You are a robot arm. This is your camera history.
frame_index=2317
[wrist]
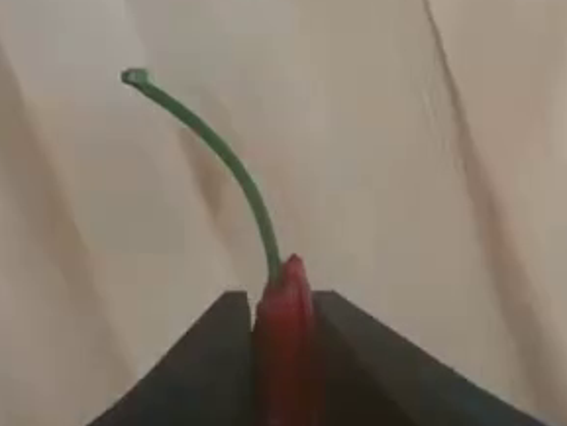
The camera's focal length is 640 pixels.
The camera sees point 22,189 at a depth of 19.5 cm.
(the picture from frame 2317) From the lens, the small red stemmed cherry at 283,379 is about 9.4 cm away.
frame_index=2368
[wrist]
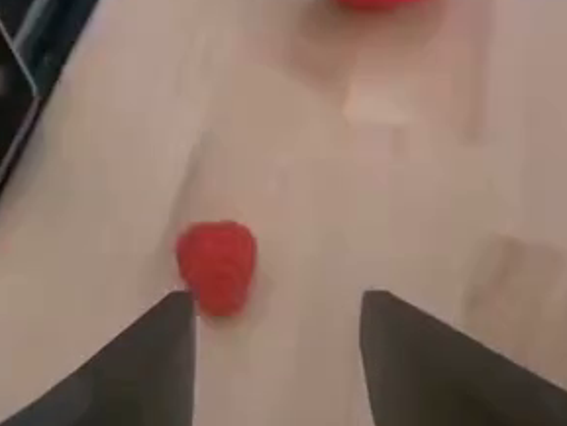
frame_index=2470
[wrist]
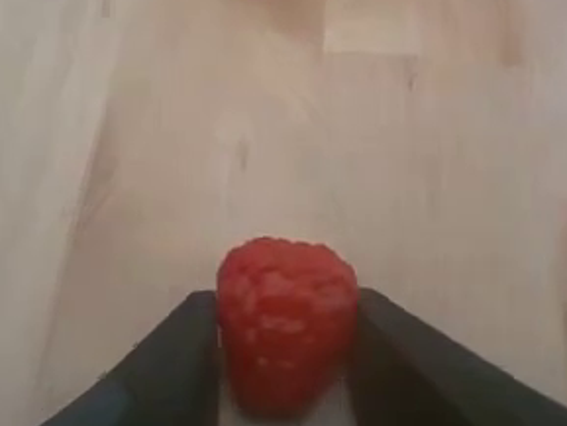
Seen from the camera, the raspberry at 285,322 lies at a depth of 9.8 cm.
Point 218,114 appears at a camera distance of 13.6 cm.
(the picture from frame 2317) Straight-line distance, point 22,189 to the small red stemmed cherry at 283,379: 13.4 cm.
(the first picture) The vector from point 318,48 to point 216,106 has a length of 3.8 cm.
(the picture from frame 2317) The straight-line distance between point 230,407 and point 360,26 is 16.5 cm.
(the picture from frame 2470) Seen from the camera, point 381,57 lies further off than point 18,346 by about 3.6 cm.
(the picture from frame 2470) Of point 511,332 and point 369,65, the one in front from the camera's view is point 511,332.
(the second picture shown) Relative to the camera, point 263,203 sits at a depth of 20.3 cm.
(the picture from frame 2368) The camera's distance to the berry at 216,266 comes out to 17.5 cm.
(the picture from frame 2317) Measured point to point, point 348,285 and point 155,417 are 16.1 cm apart.
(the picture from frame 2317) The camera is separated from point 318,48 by 20.6 cm.
